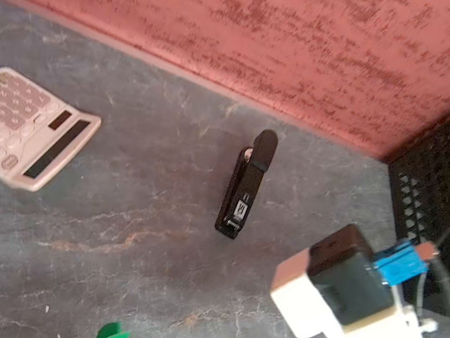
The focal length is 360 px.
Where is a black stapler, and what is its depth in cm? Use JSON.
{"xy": [254, 158], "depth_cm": 48.0}
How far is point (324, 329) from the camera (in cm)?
16.3
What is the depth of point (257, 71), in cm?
58.2
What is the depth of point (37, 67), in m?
0.465
